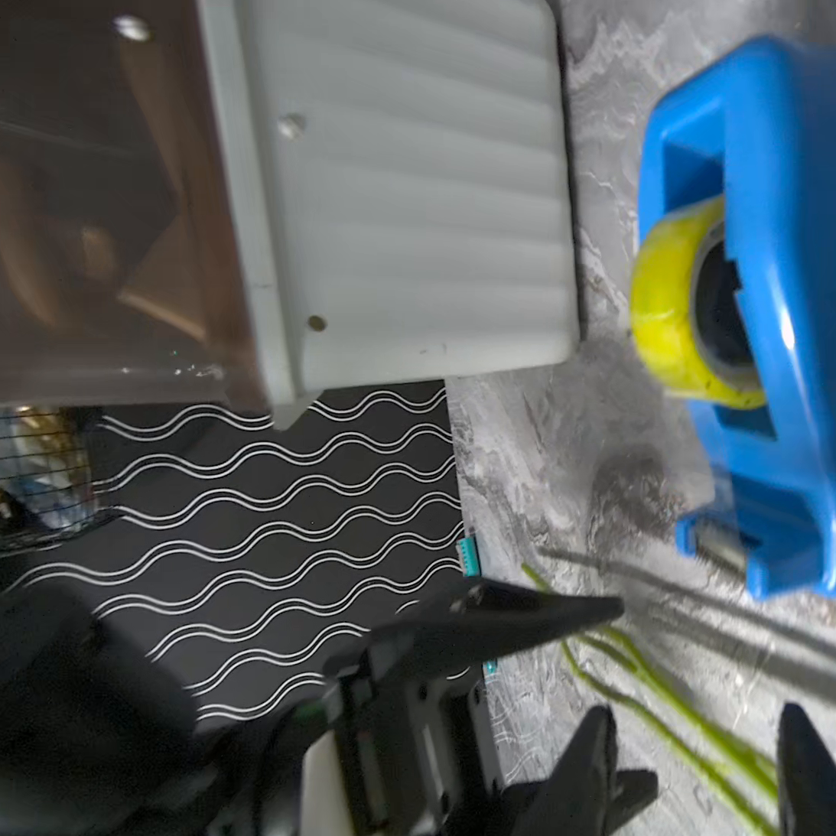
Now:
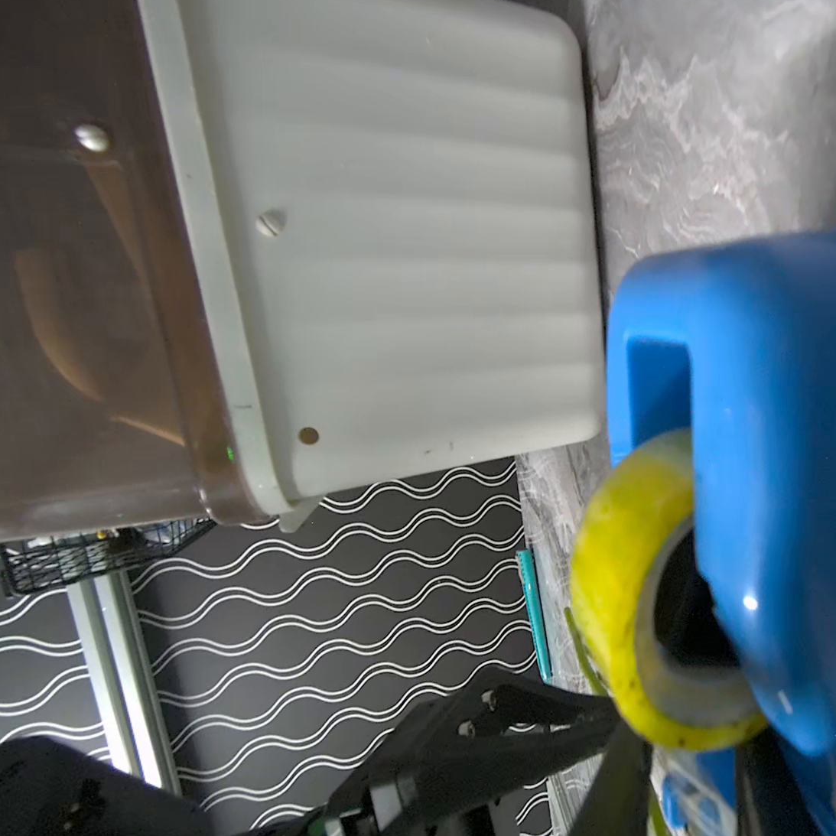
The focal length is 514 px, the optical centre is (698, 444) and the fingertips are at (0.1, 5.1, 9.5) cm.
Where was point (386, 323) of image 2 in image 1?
[389, 230]
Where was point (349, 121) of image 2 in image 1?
[364, 48]
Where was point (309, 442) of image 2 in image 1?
[317, 329]
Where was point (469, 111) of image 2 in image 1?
[464, 56]
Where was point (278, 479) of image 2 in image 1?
[288, 360]
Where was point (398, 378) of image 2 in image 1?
[398, 282]
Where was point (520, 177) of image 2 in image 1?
[507, 118]
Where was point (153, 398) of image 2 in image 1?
[168, 279]
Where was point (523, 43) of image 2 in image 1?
[510, 4]
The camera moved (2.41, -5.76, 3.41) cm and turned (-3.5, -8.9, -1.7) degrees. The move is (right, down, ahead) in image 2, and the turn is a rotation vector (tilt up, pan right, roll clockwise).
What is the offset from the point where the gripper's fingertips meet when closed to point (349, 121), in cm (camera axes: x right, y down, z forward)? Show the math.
In image 1: (364, 48)
Lens distortion: small
With the camera's turn undone = (364, 48) rotated by (3.5, 8.9, 1.7) degrees = (467, 23)
Parallax in x = 467 − 349 = 118 px
Pixels from centre = 467 − 698 = -231 px
Depth = (focal length × move right − pixels from centre × move ahead) ÷ parallax = (514 × 2.41 − (-231) × 3.41) ÷ 118 = (1238.74 − (-787.71)) ÷ 118 = 2026.45 ÷ 118 = 17.2 cm
Right of the camera ≈ -11.7 cm
Down from the camera ≈ -10.1 cm
Offset = (right, down, depth) − fingertips = (-11.7, -10.1, 17.2) − (0.1, 5.1, 9.5) = (-11.8, -15.2, 7.7) cm
Between the fingers? no
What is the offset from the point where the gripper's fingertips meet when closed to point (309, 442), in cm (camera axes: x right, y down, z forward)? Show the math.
In image 1: (317, 329)
Lens distortion: small
With the camera's turn undone = (317, 329) rotated by (3.5, 8.9, 1.7) degrees = (428, 299)
Parallax in y = 299 − 442 = -143 px
Pixels from centre = 299 − 444 = -145 px
Depth = (focal length × move down − pixels from centre × move ahead) ÷ parallax = (514 × (-5.76) − (-145) × 3.41) ÷ (-143) = (-2960.64 − (-494.45)) ÷ (-143) = -2466.19 ÷ (-143) = 17.2 cm
Right of the camera = (x − centre x) × depth ÷ focal length = (309 − 698) × 17.2 ÷ 514 = -13.0 cm
Down from the camera = (y − centre y) × depth ÷ focal length = (442 − 444) × 17.2 ÷ 514 = -0.1 cm
Offset = (right, down, depth) − fingertips = (-13.0, -0.1, 17.2) − (0.1, 5.1, 9.5) = (-13.1, -5.2, 7.7) cm
Between the fingers? no
